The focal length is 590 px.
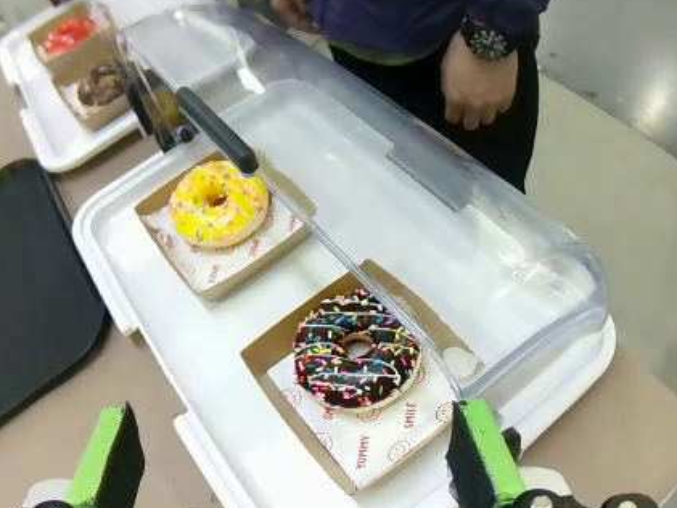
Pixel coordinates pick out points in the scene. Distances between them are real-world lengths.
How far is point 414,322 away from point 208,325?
0.617 feet

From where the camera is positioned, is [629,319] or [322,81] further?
[629,319]

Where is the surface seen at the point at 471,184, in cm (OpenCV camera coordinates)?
(11.3, -5.9, 48.4)

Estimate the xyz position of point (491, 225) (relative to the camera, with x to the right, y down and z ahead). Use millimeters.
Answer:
(126, -23, 472)

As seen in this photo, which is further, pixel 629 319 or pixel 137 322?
pixel 629 319

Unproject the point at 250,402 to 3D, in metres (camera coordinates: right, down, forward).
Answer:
(-0.068, 0.116, 0.442)

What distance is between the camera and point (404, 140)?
52.3cm

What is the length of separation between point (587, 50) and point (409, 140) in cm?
157.9

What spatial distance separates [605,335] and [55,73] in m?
0.725

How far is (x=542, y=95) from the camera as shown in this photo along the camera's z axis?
5.593 ft

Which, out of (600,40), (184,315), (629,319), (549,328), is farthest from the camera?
(600,40)

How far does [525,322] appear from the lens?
0.422 m

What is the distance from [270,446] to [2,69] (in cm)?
81.4

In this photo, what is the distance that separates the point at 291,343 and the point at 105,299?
0.184 metres

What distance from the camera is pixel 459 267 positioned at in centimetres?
46.2

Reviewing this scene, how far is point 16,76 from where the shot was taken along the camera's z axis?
0.755 m

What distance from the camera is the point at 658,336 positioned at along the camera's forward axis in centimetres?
117.3

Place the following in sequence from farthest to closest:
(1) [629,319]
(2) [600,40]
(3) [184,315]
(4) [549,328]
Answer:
(2) [600,40]
(1) [629,319]
(3) [184,315]
(4) [549,328]

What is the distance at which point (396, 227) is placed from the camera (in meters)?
0.496

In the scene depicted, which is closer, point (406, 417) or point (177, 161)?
point (406, 417)

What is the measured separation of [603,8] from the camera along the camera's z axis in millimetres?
1880

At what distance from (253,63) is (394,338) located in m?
0.325

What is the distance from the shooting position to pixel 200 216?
50.3 cm
